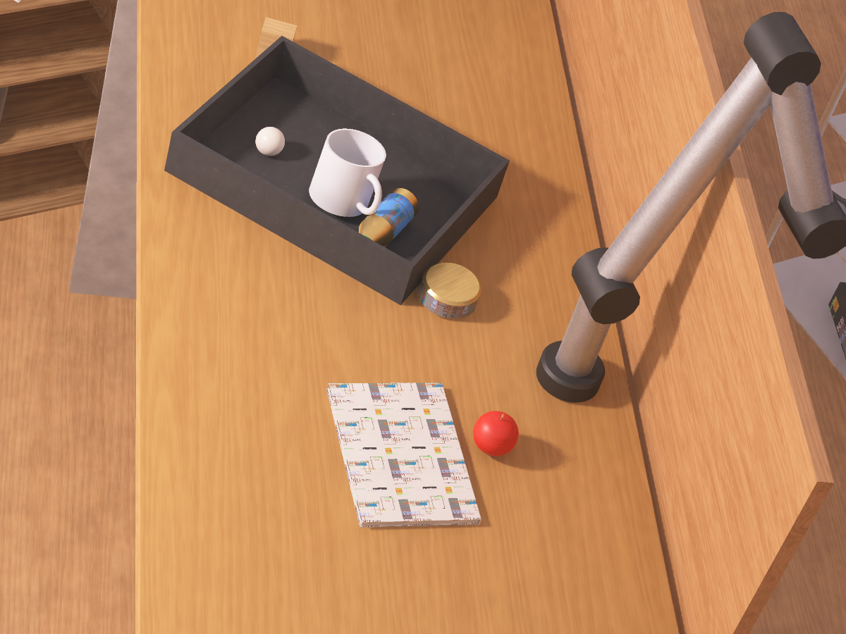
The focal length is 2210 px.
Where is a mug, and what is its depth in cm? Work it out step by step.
Pixel: (348, 174)
Edges: (338, 215), (365, 133)
Span in the image = sqrt((365 - 338)^2 + (215 - 133)^2) = 86 px
Actual span ≈ 12.8 cm
Depth = focal length * actual span / span in the image = 2210 * 12.8 / 86 = 328.9 cm
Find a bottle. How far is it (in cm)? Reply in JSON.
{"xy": [390, 217], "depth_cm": 313.4}
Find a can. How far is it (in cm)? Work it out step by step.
Pixel: (450, 290)
Edges: (421, 281), (478, 300)
Span in the image = sqrt((478 - 421)^2 + (300 - 281)^2) = 60 px
Actual span ≈ 8.4 cm
Depth = focal length * actual span / span in the image = 2210 * 8.4 / 60 = 309.4 cm
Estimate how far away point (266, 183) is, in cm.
308.7
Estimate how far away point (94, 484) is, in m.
3.884
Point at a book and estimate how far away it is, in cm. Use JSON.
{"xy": [402, 455], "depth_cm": 287.8}
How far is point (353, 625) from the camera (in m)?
2.682
